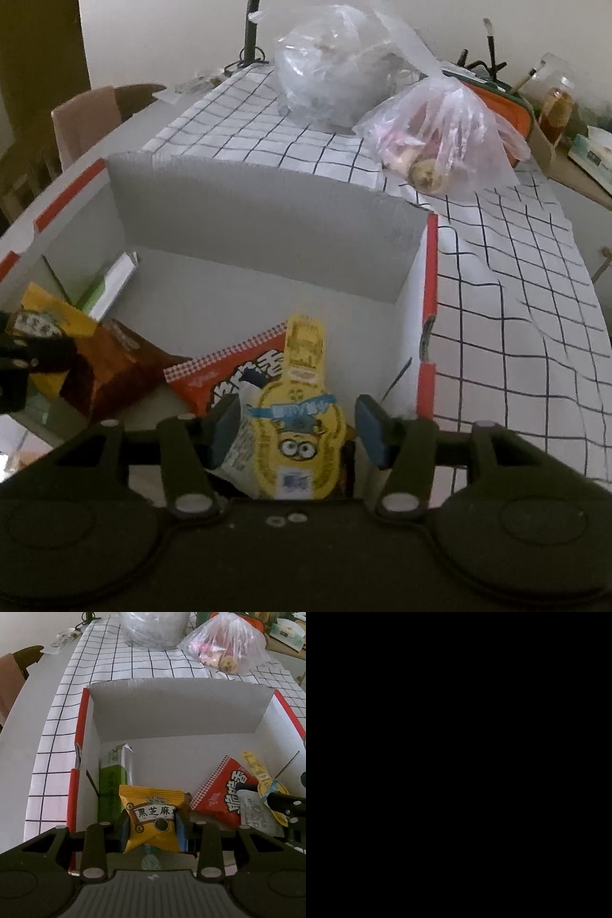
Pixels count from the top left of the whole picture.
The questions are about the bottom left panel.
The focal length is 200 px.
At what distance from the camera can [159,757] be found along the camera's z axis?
305mm

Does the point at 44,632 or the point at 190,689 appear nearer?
the point at 190,689

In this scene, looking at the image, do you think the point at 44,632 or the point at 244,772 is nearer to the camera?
the point at 244,772

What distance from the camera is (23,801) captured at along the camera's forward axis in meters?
0.256

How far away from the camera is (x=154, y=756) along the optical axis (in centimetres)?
30.5

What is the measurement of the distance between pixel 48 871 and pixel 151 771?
9.49 inches

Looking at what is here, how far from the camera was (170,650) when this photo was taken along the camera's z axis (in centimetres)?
50.5

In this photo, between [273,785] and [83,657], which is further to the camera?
[83,657]

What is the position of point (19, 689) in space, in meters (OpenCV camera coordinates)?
(-0.467, -0.266, 0.552)

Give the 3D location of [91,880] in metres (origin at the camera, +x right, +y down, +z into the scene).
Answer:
(-0.020, 0.037, 0.055)

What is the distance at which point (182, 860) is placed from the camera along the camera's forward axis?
0.725 ft

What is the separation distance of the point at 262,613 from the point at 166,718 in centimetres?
75.2

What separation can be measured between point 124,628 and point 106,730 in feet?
1.260

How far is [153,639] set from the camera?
0.480 m

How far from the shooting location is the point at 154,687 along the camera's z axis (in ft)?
0.808

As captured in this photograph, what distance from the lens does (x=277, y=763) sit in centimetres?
27.5

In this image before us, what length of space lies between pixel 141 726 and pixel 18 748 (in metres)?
0.233

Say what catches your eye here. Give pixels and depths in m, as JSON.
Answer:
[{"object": "white cardboard box", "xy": [176, 713], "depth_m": 0.287}, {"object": "checked tablecloth", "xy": [128, 665], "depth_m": 0.451}, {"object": "green pack", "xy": [112, 783], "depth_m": 0.244}, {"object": "red snack bag", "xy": [222, 799], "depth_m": 0.240}, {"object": "yellow black-sesame snack packet", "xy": [154, 816], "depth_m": 0.142}]
